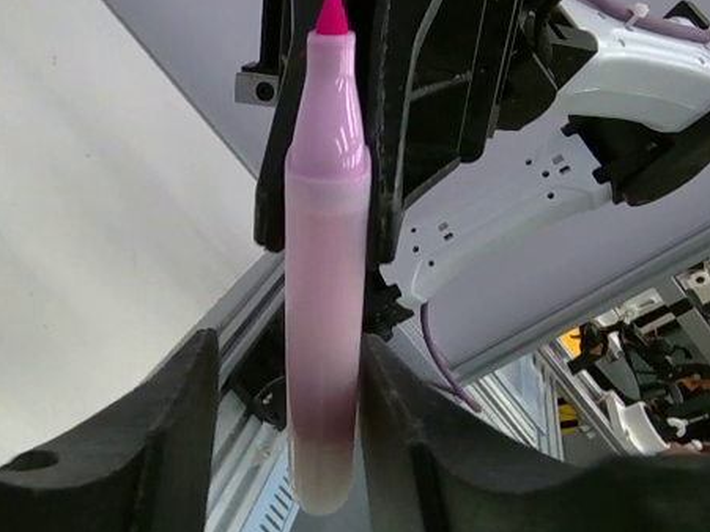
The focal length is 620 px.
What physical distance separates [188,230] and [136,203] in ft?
0.208

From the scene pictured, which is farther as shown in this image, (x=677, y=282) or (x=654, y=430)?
(x=654, y=430)

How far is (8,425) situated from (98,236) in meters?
0.197

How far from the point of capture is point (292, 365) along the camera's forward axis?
120 millimetres

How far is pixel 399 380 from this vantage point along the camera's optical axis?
0.109 metres

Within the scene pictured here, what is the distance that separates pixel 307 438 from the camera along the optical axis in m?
0.125

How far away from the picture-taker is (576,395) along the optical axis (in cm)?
136.9

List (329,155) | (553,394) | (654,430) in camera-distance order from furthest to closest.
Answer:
(654,430), (553,394), (329,155)

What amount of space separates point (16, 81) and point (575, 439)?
1.237 meters

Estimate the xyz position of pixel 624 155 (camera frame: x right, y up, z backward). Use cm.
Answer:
(20.2, 8.4, -48.1)

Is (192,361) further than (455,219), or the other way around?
(455,219)

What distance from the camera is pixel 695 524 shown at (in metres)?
0.033

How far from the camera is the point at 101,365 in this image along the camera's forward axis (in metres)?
0.443

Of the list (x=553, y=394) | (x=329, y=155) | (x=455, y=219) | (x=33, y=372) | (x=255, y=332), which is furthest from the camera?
(x=553, y=394)

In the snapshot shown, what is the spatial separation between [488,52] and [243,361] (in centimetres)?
44.6

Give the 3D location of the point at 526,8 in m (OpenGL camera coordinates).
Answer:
(0.071, 0.107, -0.262)

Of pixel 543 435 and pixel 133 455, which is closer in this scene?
pixel 133 455

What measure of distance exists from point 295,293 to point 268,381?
0.469 m

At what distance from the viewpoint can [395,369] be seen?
11.5 centimetres

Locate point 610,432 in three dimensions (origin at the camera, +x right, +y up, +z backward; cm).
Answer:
(55.8, -36.6, -139.7)

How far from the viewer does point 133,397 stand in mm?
94

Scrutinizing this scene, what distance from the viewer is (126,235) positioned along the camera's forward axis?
0.544 meters

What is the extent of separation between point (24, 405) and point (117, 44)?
0.498 meters
